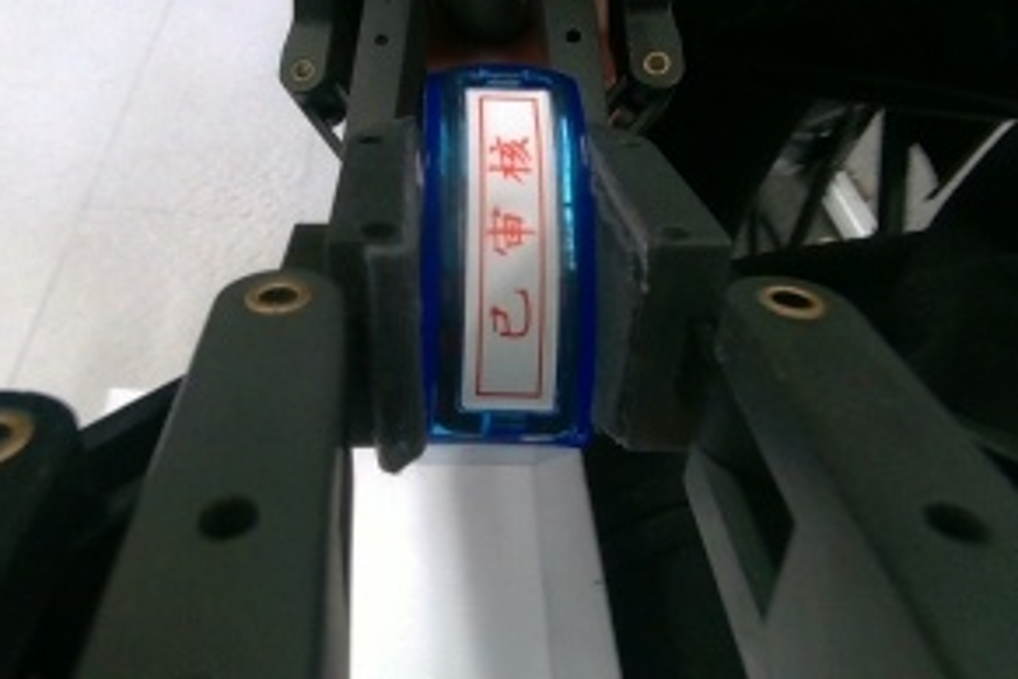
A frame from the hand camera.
The span of the white label seen at (509,344) from edge to edge is 0.012 m.
The maximum extent of the white label seen at (509,344) is roughly 0.047 m.
By my estimate, the white label seen at (509,344) is 0.103 m from the camera.
